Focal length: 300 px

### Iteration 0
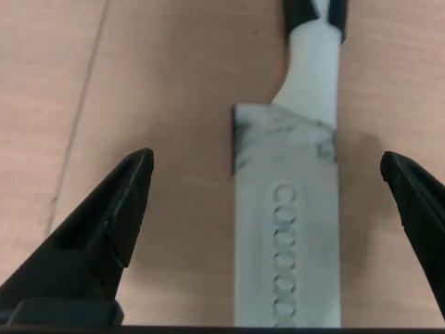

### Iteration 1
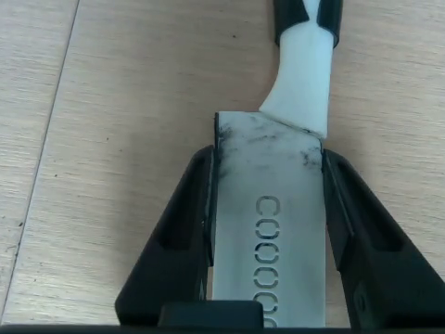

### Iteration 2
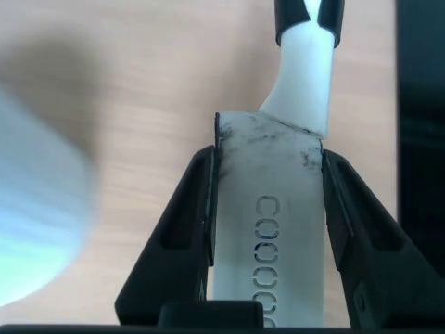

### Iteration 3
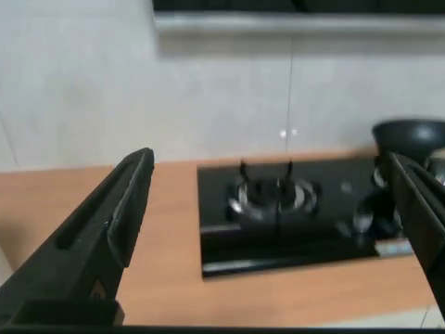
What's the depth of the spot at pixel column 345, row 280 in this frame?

46.9 cm

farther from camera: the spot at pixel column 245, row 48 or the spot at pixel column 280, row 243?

the spot at pixel column 245, row 48

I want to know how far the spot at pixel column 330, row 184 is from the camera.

73.1 cm

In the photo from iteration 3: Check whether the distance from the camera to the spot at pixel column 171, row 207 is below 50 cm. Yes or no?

no

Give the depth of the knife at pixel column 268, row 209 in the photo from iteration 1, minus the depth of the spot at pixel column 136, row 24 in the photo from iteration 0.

-3.4 cm

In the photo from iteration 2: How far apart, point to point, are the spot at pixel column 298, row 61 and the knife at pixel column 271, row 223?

6.9 cm

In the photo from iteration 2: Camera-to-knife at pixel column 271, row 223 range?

11.6 cm

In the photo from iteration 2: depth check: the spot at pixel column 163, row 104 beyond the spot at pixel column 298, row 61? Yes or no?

yes

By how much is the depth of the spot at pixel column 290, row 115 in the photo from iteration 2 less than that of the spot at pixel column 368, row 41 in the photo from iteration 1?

2.1 cm

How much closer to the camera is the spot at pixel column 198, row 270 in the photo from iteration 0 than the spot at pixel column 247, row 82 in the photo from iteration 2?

18.2 cm

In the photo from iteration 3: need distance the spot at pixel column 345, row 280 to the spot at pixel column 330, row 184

30.4 cm

